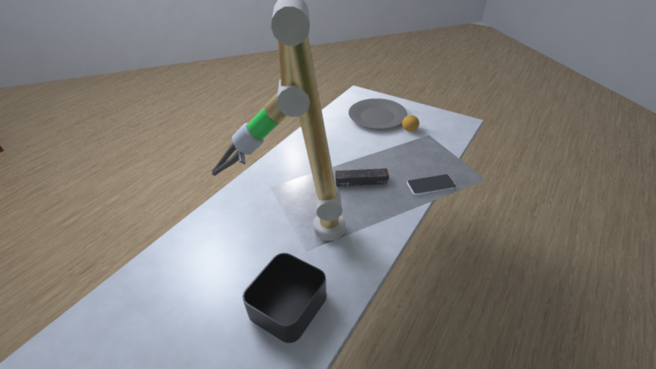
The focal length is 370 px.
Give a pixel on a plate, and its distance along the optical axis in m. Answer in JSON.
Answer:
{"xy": [377, 113], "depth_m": 1.612}

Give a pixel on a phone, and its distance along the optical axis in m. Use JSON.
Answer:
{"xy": [431, 184], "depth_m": 1.243}

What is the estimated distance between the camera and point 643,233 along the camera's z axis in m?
2.15

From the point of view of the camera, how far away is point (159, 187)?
8.447ft

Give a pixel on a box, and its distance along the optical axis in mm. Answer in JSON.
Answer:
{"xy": [362, 177], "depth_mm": 1241}

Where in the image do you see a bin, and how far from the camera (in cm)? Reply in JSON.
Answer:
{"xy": [285, 296], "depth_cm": 94.5}

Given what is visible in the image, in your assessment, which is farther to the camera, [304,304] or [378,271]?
[378,271]

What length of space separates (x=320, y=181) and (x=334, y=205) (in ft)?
0.28

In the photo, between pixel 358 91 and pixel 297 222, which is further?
pixel 358 91

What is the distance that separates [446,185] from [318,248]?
0.49m

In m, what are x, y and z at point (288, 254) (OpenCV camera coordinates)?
(-0.103, 0.180, 0.951)

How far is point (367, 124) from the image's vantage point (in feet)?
5.05

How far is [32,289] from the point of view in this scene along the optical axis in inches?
77.85

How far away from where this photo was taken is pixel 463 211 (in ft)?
7.63

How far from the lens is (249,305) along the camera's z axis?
844mm

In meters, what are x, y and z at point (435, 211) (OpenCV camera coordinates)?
(0.683, 0.174, 2.328)

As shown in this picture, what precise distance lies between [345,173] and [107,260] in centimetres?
164.1

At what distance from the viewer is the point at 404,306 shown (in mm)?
1845

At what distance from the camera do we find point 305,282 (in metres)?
0.98

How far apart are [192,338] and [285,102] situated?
59.4 centimetres

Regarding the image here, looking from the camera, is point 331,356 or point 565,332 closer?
point 331,356
